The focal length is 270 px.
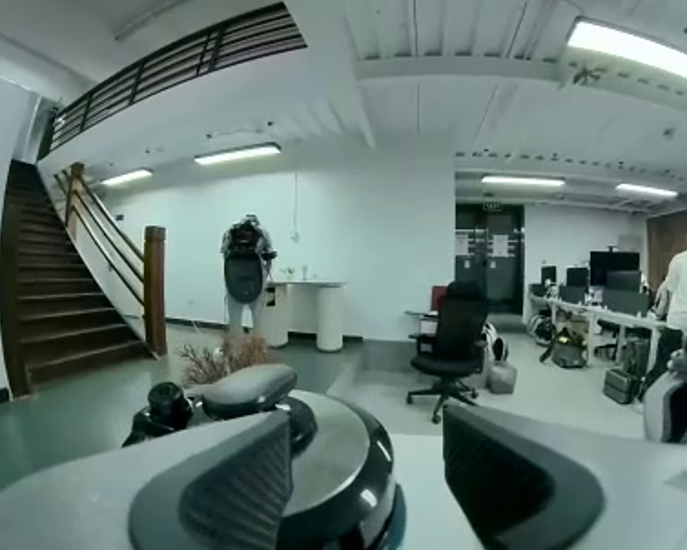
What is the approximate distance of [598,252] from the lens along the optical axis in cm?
413.7

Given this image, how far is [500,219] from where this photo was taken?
17.100 feet

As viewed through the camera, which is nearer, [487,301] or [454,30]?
[454,30]

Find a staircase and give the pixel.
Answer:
[48, 301]

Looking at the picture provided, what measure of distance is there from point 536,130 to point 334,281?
10.100 ft

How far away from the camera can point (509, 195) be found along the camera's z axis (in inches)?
171.16

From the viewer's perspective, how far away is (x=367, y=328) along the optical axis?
3.252m

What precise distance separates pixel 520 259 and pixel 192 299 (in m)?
6.141

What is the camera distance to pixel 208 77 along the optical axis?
2.277 metres

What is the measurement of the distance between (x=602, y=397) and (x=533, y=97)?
2.999m

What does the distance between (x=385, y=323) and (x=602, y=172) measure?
410.0 cm

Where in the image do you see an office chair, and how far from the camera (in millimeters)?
(454, 348), 2342 millimeters

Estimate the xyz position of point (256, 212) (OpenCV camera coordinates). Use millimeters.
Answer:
(-1182, -848, 3609)

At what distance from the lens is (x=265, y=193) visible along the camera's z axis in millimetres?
3578

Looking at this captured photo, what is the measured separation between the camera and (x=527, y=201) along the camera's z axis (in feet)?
14.679

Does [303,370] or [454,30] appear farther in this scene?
[303,370]

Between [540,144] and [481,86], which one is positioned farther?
[540,144]

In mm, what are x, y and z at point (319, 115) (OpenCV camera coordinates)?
(-284, -1791, 2854)

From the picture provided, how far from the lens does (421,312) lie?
3106mm
